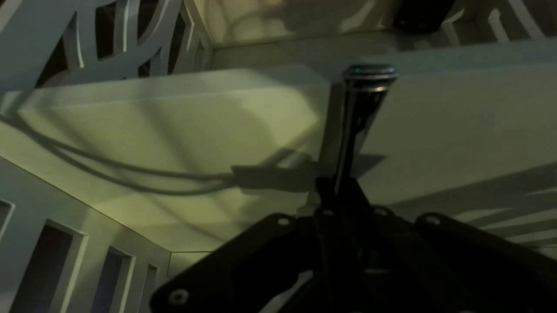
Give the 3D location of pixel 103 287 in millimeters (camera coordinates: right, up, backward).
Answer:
(-129, -95, -233)

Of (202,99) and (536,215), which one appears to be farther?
(536,215)

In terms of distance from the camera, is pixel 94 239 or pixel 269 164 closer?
pixel 269 164

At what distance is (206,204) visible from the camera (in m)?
0.209

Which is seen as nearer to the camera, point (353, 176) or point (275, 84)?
point (275, 84)

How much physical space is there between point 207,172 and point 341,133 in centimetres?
7.9

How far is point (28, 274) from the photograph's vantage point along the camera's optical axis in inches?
7.17

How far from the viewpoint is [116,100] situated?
0.124 m

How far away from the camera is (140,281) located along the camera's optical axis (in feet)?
0.870

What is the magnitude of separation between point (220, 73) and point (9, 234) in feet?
0.464

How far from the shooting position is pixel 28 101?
0.132 metres

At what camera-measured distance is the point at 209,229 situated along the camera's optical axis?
254 mm

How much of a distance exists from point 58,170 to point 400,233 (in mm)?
175

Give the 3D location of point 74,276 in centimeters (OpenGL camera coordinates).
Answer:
(-13.0, -7.5, -20.2)

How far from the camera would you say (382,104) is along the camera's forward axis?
118 mm

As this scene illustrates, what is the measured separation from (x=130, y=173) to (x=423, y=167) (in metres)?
0.154

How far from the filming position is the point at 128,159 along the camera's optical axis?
16.1 centimetres

